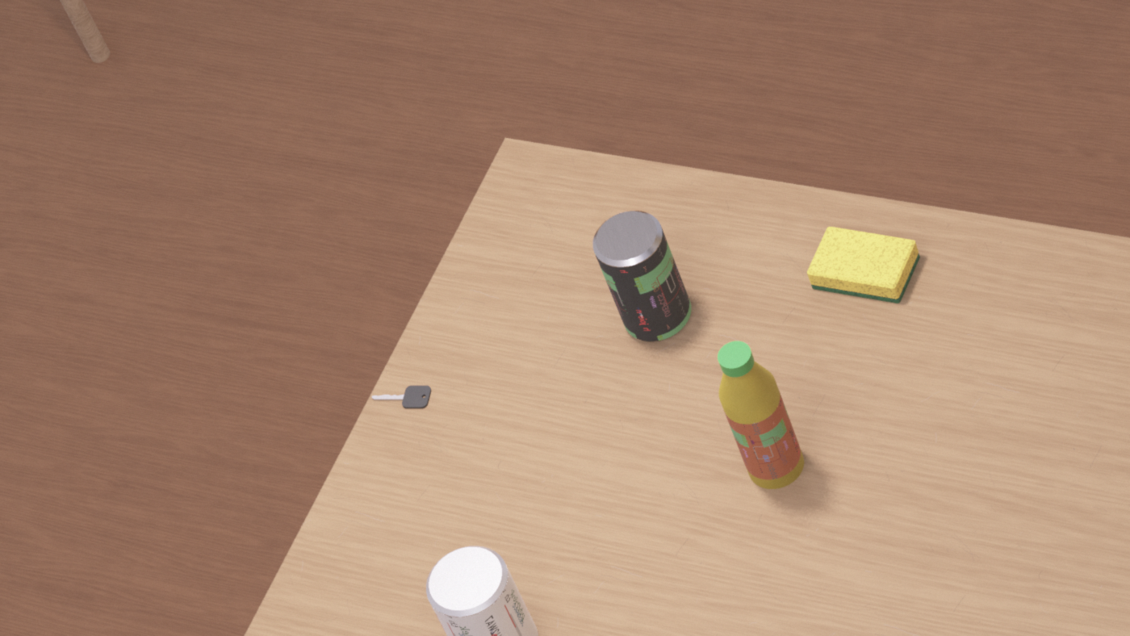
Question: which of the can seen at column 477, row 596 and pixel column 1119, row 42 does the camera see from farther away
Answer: pixel column 1119, row 42

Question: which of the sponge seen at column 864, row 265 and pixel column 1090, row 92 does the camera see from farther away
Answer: pixel column 1090, row 92

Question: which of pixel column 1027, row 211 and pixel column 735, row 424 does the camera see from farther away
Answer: pixel column 1027, row 211

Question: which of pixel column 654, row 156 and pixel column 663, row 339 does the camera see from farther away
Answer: pixel column 654, row 156

